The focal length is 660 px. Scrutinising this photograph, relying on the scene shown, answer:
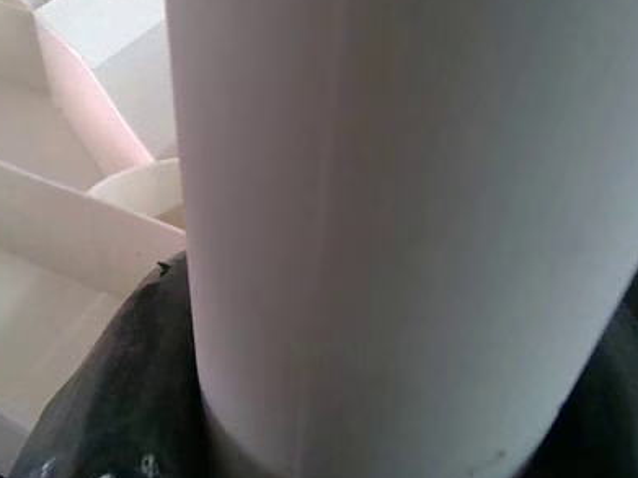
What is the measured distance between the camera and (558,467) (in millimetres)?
63

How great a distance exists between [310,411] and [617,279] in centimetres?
2.7

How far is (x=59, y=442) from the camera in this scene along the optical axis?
6.0 cm

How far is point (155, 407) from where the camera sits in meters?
0.061

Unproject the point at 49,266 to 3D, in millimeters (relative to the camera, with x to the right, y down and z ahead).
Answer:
(-68, 7, 165)

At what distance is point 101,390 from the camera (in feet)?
0.204

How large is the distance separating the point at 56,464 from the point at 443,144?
1.69 inches

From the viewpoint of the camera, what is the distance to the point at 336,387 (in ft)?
0.176

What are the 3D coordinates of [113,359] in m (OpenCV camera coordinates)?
(-0.020, 0.012, 0.065)

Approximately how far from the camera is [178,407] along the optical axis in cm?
6.3

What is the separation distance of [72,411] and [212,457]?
0.015 m

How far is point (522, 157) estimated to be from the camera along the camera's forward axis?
0.049 meters

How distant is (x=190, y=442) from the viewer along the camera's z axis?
0.064 metres

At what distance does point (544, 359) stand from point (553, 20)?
1.06 inches

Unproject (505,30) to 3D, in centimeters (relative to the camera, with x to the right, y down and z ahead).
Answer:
(1.2, -1.4, 4.3)

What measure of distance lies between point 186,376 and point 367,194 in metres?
0.027

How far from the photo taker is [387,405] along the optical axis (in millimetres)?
54

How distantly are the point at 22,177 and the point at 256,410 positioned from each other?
126 millimetres
